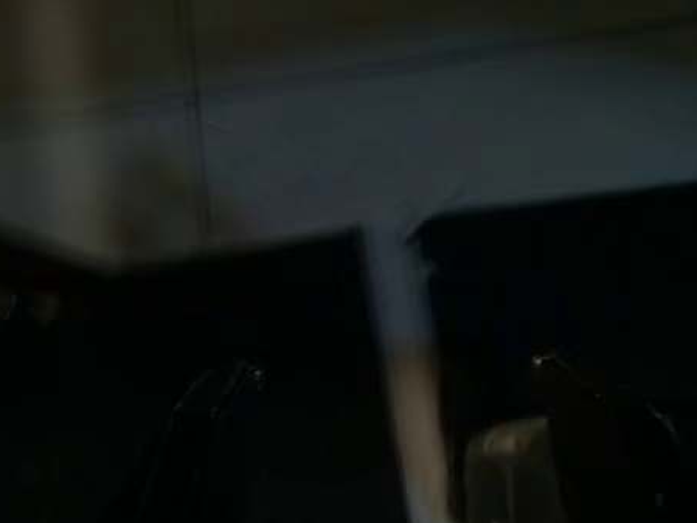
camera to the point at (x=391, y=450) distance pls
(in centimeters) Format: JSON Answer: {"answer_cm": 62}
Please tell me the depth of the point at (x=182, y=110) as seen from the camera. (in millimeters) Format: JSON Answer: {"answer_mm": 727}
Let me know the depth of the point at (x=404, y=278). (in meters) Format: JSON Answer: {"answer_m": 0.65}
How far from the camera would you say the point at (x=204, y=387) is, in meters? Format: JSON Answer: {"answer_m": 0.09}
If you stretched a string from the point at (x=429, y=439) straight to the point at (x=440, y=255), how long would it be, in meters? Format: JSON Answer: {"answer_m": 0.19}
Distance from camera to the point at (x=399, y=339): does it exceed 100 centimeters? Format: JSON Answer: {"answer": false}
